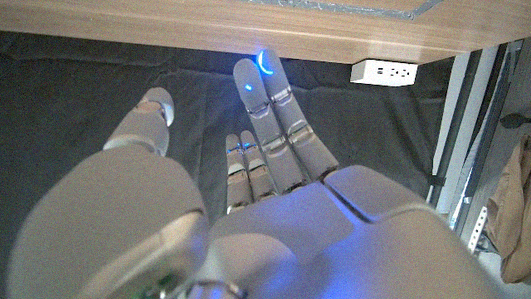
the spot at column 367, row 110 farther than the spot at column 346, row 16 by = 26.8 centimeters.
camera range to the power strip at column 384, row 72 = 46.6 centimeters.
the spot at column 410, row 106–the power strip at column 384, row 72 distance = 14.2 centimeters.
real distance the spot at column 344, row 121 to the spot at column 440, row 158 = 26.7 centimeters.
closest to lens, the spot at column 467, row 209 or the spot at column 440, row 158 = The spot at column 440, row 158.
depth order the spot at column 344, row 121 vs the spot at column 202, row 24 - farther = The spot at column 344, row 121.
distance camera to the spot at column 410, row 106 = 52.6 centimeters.
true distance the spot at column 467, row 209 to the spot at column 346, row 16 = 185.2 centimeters.
